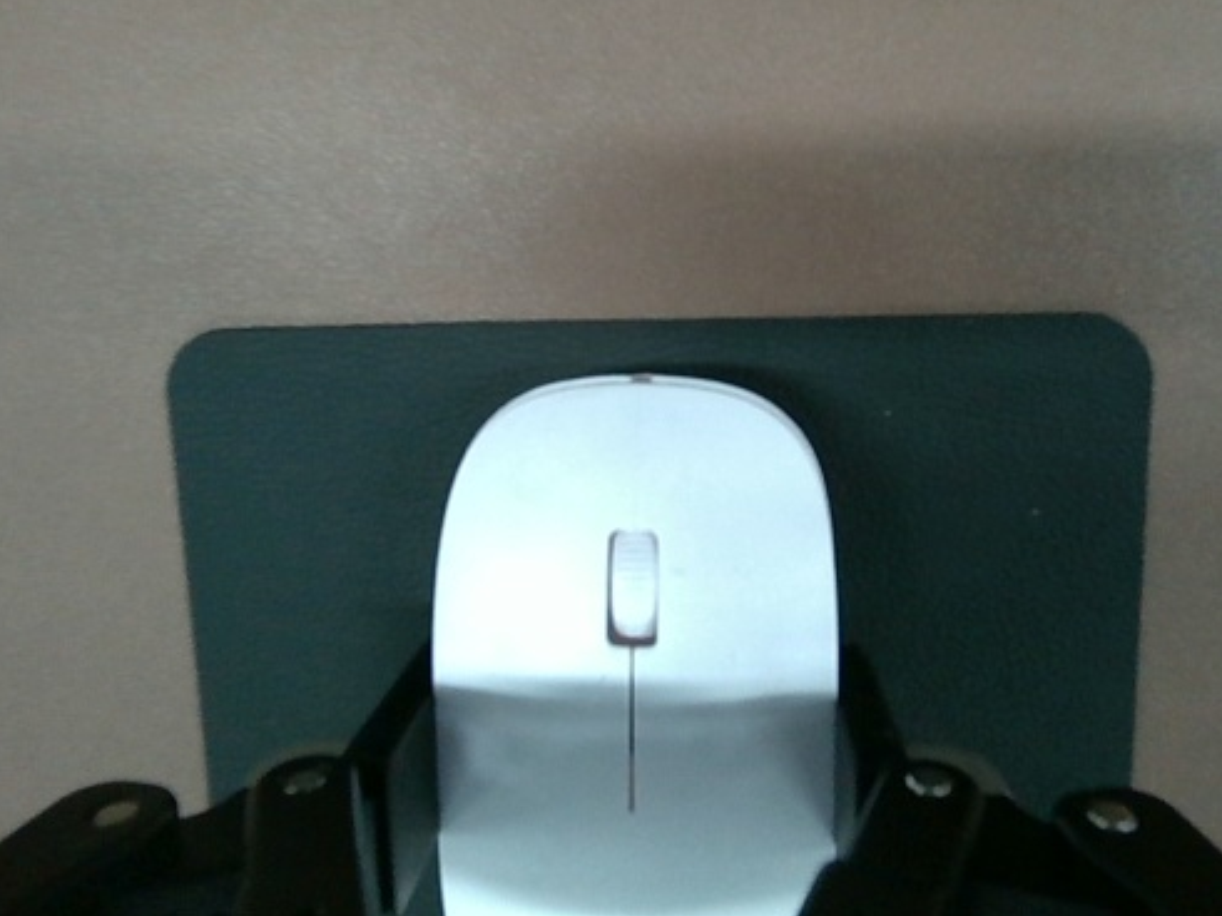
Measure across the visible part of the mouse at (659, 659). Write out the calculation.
Real span ≈ 6.0 cm
Edges: (431, 659), (837, 659)
Span in pixels = 837 - 431 = 406 px
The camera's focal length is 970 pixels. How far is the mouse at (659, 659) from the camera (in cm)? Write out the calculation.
Distance = focal length · real span / span in pixels = 970 · 6.0 / 406 = 14.3 cm
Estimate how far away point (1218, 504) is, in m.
0.16
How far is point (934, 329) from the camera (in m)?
0.16
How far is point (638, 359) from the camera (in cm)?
15.9
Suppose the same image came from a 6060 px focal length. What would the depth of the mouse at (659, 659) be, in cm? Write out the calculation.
Distance = focal length · real span / span in pixels = 6060 · 6.0 / 406 = 89.6 cm
